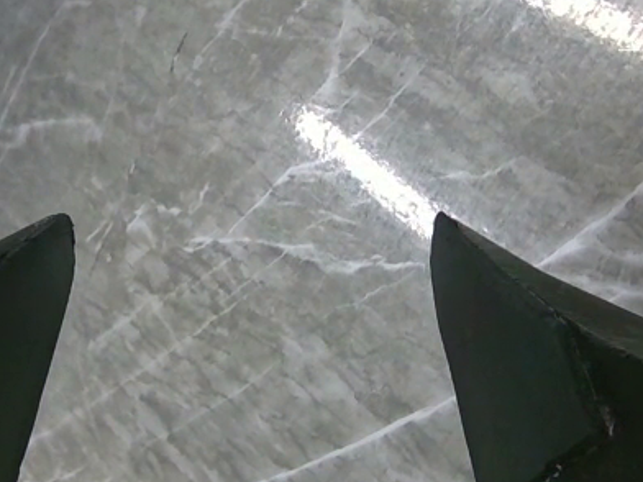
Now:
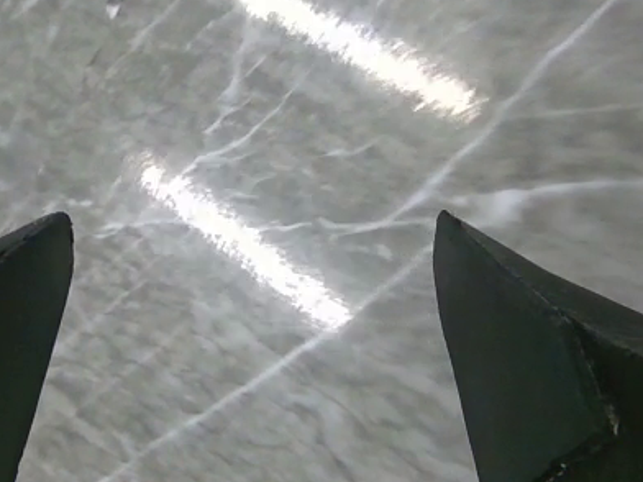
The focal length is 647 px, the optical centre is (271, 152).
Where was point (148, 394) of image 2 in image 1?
[236, 433]
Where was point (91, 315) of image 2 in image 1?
[179, 335]
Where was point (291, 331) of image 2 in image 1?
[395, 396]
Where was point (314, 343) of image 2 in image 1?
[423, 415]
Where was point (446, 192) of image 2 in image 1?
[612, 244]
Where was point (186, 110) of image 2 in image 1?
[276, 110]
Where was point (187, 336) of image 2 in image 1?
[278, 378]
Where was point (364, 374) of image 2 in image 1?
hidden
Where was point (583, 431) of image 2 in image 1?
on the gripper
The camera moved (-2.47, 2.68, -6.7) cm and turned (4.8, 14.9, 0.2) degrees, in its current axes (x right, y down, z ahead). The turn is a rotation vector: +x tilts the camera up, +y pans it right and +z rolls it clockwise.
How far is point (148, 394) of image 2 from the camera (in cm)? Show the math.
In image 1: (236, 433)
Lens distortion: small
Corrected for the turn = (236, 433) rotated by (-4.8, -14.9, -0.2) degrees = (57, 517)
Disparity in y = 517 - 394 = 123 px
Pixels from centre = 517 - 152 = 365 px
Depth = (focal length * move down - pixels from centre * move ahead) / disparity = (647 * 2.68 - 365 * (-6.7)) / 123 = (1733.96 - (-2445.5)) / 123 = 4179.46 / 123 = 34.0 cm
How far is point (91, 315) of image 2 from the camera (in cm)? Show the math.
In image 1: (179, 335)
Lens distortion: small
Corrected for the turn = (179, 335) rotated by (-4.8, -14.9, -0.2) degrees = (-8, 413)
Disparity in x = -8 - 91 = -99 px
Pixels from centre = -8 - 271 = -279 px
Depth = (focal length * move right - pixels from centre * move ahead) / disparity = (647 * (-2.47) - (-279) * (-6.7)) / (-99) = (-1598.09 - 1869.3) / (-99) = -3467.39 / (-99) = 35.0 cm
